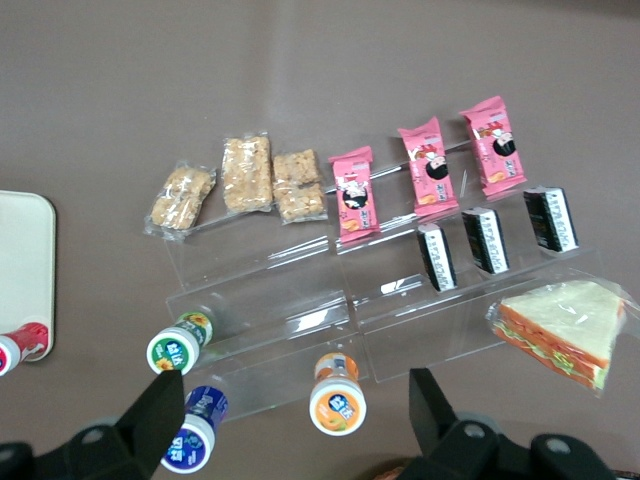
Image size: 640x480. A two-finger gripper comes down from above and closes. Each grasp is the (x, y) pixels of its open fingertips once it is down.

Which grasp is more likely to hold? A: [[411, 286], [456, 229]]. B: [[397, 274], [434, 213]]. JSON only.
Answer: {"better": "A", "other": "slips"}

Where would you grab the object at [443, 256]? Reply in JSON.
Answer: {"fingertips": [[413, 262], [451, 251]]}

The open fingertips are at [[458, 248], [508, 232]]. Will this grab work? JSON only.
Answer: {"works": true}

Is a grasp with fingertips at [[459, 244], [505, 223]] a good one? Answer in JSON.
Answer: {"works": true}

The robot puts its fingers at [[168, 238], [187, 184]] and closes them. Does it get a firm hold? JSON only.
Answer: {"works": false, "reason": "slips"}

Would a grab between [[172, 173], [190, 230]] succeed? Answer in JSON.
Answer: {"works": false, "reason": "too_narrow"}

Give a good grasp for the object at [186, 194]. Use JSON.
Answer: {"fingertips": [[153, 193], [209, 211]]}

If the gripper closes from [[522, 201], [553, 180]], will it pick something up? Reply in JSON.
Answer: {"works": true}

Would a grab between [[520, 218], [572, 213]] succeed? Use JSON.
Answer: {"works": true}

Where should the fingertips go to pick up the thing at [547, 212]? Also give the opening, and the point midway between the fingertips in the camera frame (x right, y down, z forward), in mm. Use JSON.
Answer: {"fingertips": [[522, 225], [572, 215]], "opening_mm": 63, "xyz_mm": [277, -25, 474]}

